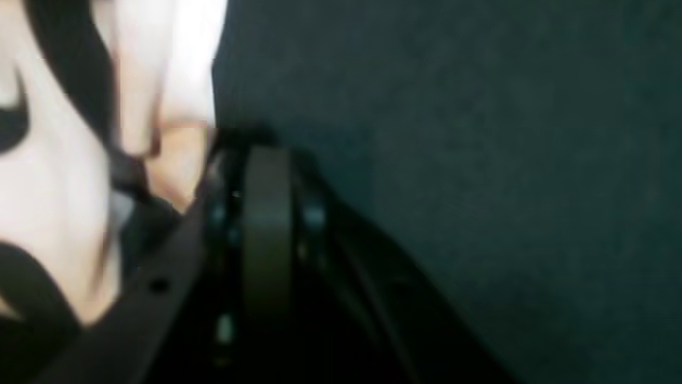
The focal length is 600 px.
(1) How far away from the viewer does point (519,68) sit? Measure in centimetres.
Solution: 12.1cm
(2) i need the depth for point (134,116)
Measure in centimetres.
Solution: 12.0cm
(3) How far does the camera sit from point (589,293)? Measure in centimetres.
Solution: 13.1cm
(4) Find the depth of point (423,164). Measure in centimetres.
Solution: 12.4cm
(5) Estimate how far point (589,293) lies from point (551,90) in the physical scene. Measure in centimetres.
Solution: 4.4cm
